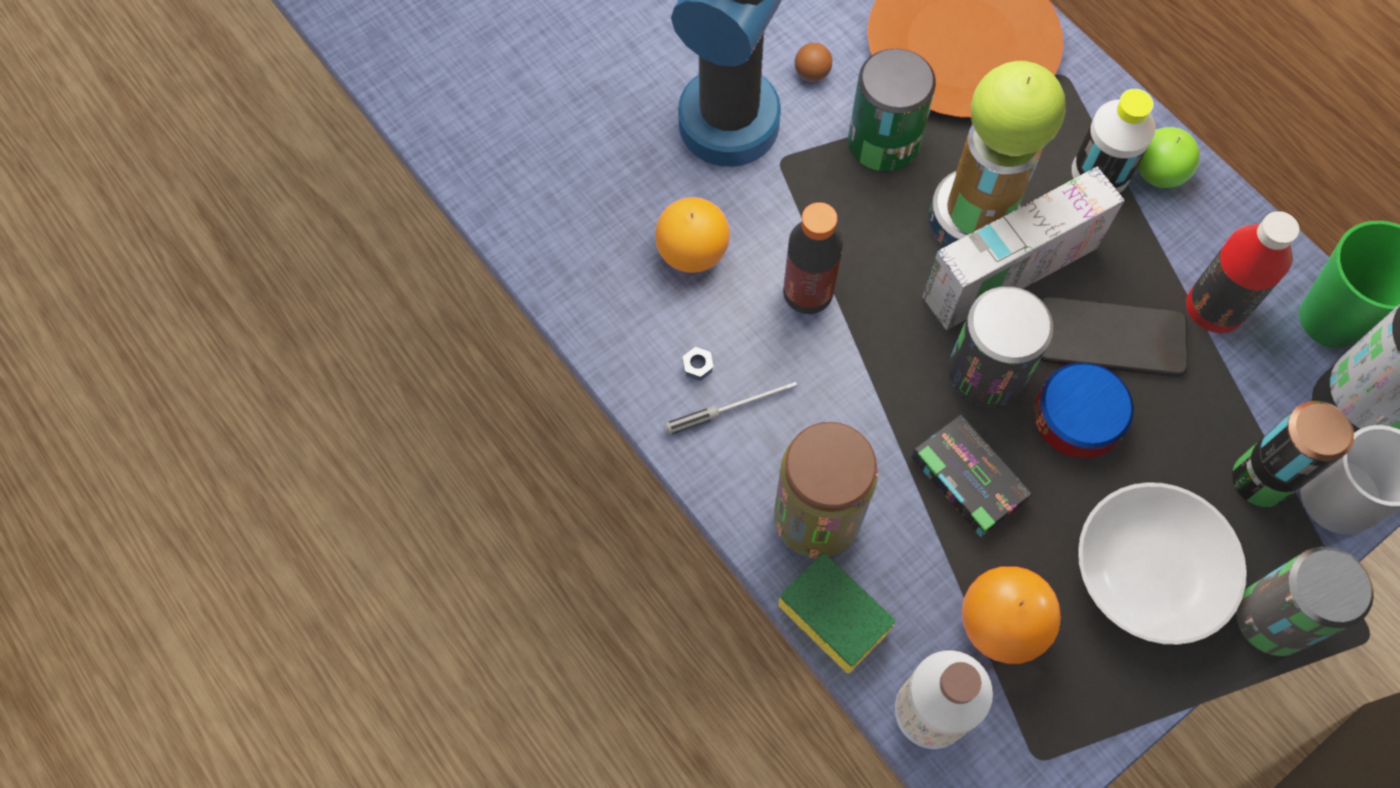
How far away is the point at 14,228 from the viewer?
2048 millimetres

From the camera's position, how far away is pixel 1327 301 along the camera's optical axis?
1.183 meters

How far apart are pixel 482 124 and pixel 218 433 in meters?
0.822

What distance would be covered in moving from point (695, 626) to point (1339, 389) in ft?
3.020

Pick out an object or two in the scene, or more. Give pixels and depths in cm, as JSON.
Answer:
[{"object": "sponge", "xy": [836, 612], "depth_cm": 110.8}, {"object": "phone", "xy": [1117, 336], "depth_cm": 123.5}]

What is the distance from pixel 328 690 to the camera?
5.800ft

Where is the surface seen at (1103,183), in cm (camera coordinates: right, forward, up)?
(37.5, 120.2, 19.6)

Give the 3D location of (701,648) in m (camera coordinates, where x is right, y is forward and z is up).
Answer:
(0.002, 1.786, -0.351)

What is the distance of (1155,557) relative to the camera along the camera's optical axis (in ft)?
3.794

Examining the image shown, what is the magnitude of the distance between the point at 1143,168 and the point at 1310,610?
47.5 centimetres

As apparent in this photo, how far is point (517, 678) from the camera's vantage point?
1772 mm

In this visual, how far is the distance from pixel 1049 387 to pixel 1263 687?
0.832m

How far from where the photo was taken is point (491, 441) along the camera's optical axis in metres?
1.905

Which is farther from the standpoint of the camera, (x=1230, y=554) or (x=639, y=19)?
(x=639, y=19)

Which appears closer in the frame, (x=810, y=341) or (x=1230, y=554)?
(x=1230, y=554)

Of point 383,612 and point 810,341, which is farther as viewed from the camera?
point 383,612

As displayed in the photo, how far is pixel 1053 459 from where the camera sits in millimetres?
1197

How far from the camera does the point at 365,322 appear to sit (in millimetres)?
1980
